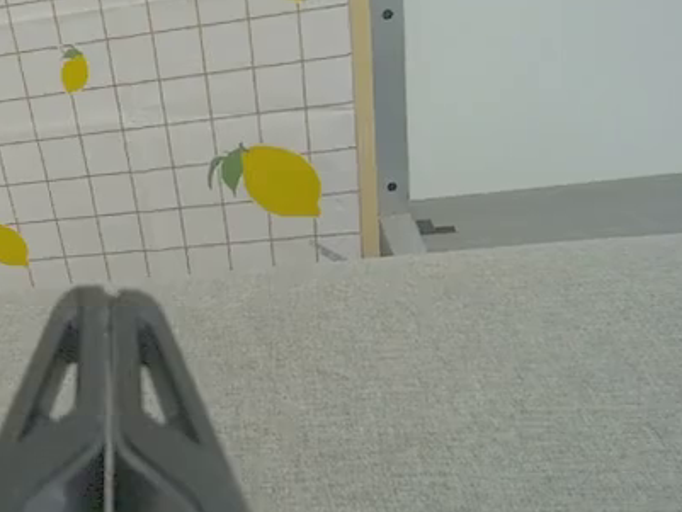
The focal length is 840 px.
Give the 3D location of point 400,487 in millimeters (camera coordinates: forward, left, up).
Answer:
(293, -18, -75)

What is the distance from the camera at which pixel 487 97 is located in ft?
3.70

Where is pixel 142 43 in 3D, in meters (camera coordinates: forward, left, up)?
(0.865, 0.203, 0.225)

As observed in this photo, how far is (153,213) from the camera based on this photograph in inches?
37.75

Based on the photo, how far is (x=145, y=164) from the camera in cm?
92.9

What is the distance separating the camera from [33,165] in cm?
91.8

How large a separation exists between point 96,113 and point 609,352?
670mm

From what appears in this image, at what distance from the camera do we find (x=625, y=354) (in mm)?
364

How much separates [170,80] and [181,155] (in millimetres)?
87

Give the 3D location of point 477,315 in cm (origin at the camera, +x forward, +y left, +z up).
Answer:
(39.9, -5.5, -2.6)

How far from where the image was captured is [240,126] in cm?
91.8

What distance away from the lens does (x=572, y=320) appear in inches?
15.32

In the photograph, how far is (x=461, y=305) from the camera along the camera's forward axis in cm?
41.0

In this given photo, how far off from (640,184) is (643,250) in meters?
0.79

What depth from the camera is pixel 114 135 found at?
909 millimetres

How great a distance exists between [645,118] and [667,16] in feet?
0.40
